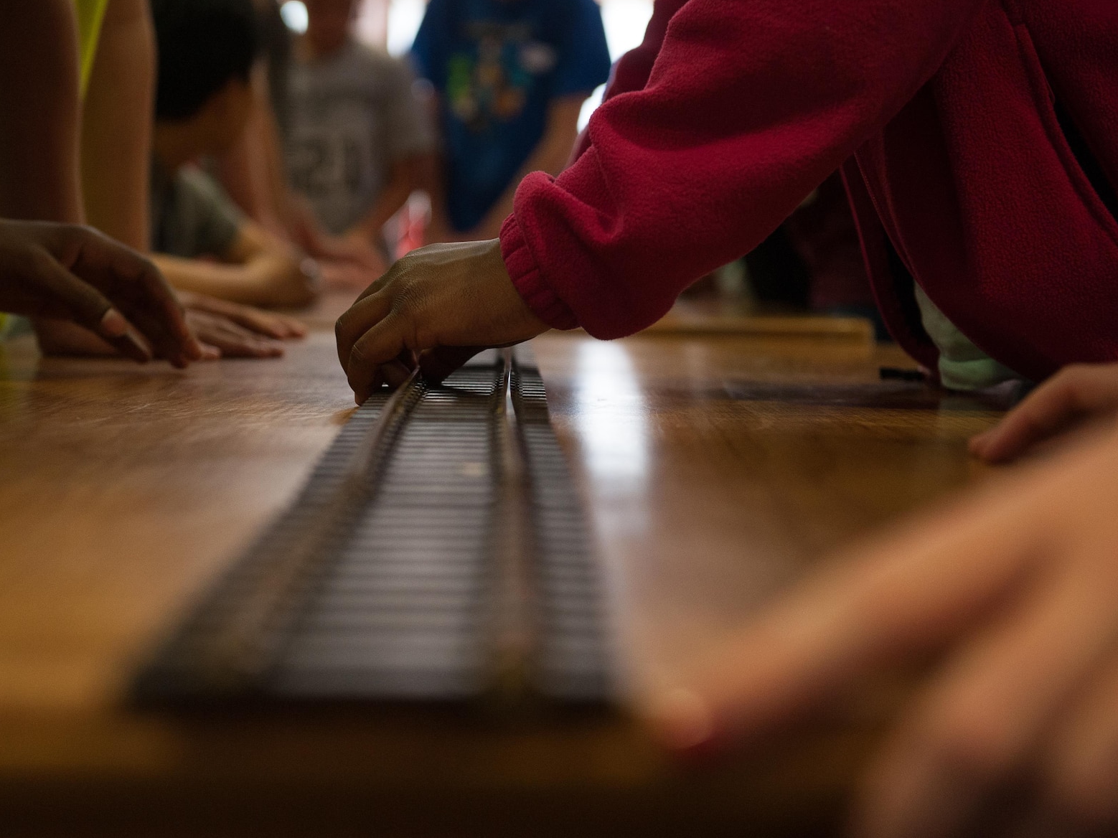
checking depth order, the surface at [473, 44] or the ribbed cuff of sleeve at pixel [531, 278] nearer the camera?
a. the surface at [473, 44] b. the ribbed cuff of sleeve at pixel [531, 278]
b
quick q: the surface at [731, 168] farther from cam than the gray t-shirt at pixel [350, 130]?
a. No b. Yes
a
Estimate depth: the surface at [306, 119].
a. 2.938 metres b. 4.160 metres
a
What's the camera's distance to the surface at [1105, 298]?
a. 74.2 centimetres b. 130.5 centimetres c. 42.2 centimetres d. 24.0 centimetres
a
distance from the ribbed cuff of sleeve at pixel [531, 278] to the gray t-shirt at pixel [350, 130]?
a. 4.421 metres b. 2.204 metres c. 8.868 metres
b
